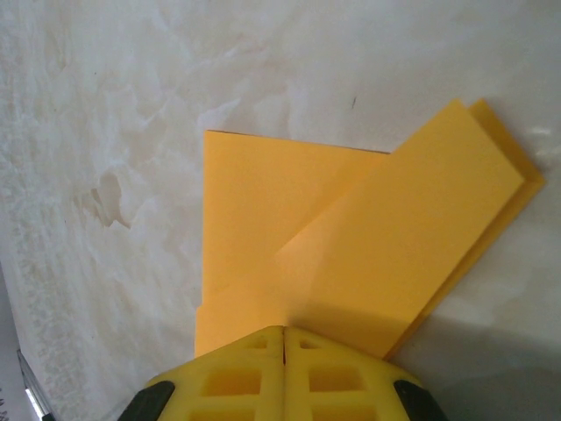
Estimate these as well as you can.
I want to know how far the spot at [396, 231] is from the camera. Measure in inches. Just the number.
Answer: 2.6
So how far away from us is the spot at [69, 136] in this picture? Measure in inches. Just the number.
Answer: 7.6
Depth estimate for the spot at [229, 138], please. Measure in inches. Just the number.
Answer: 3.8
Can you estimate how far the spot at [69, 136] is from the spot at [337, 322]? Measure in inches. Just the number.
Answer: 7.4
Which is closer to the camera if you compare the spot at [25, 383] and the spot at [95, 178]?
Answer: spot at [95, 178]
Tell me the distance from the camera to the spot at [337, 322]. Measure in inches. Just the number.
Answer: 3.1
